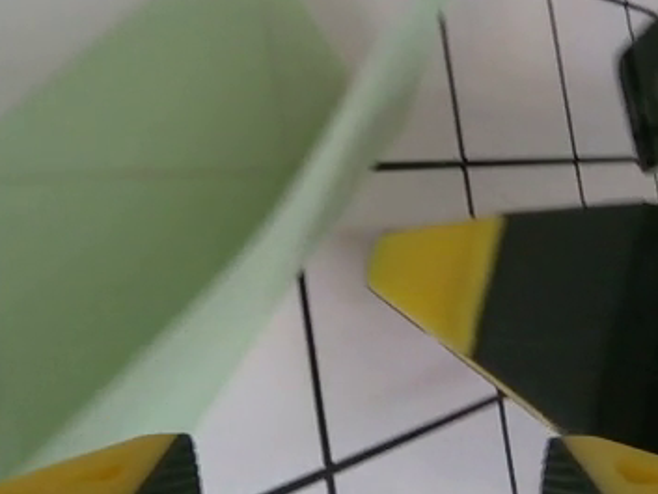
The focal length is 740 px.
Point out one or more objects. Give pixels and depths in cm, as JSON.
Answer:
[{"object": "sheet", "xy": [103, 215], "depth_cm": 20.2}]

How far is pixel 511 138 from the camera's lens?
0.344m

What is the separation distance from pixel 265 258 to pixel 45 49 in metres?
0.087

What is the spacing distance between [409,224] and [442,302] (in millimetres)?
107

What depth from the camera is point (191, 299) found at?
21.8 centimetres

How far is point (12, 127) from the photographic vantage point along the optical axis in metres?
0.187

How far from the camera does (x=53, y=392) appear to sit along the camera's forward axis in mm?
189

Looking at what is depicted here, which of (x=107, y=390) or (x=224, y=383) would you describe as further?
(x=224, y=383)

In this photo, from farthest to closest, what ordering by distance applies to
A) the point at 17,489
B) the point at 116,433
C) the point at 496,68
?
the point at 496,68 > the point at 116,433 > the point at 17,489

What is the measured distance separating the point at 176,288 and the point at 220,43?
0.079 meters

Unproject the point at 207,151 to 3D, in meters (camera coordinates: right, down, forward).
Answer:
(-0.037, -0.029, 0.227)

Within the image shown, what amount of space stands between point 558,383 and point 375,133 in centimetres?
13.2

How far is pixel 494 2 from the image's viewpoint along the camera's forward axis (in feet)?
1.138

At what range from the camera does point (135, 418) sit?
202mm

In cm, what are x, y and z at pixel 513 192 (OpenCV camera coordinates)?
(8.6, -2.5, 33.9)

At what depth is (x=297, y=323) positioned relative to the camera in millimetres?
244

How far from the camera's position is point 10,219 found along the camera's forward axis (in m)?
0.185

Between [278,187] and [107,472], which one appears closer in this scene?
[107,472]
